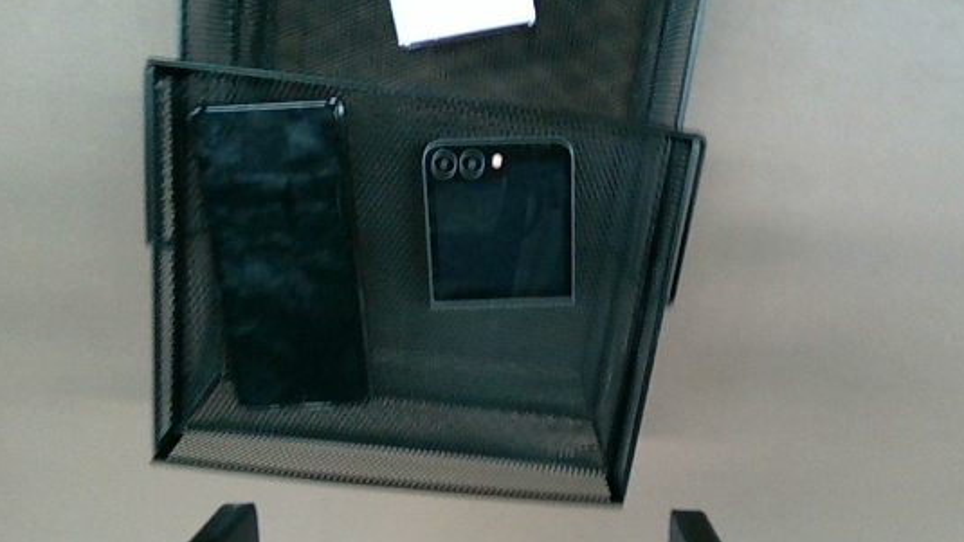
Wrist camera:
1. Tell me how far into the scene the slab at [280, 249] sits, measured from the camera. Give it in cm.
34.3 centimetres.
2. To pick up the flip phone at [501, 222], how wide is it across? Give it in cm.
7.2 centimetres.
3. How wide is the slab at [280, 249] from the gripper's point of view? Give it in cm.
7.2 centimetres.
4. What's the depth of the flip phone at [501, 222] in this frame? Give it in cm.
34.0 centimetres.
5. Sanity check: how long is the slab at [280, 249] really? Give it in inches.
6.1 inches.
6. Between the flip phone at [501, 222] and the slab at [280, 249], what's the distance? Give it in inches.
4.3 inches.
